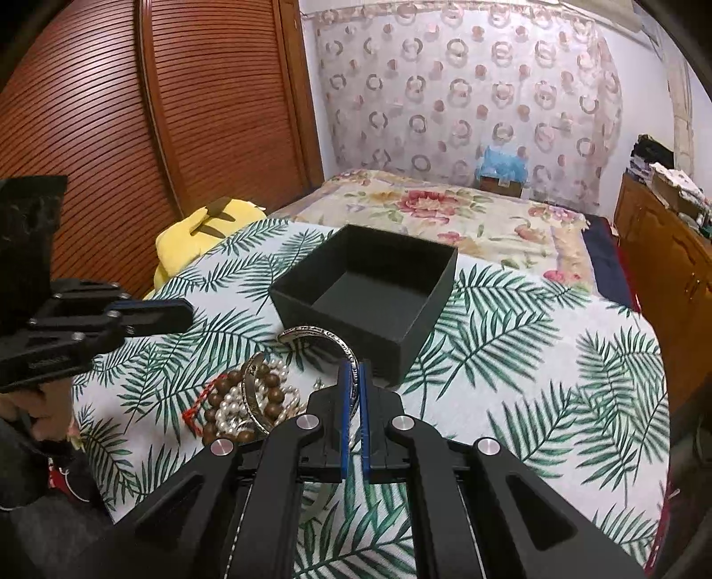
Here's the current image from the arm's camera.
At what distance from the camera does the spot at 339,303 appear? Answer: Roughly 28.7 cm from the viewpoint.
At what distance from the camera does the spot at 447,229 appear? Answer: Roughly 95.0 cm from the viewpoint.
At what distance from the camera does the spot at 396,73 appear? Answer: Roughly 147.6 cm from the viewpoint.
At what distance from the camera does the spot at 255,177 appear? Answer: Roughly 106.4 cm from the viewpoint.
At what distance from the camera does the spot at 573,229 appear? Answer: Roughly 88.5 cm from the viewpoint.
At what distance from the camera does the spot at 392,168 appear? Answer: Roughly 203.6 cm from the viewpoint.
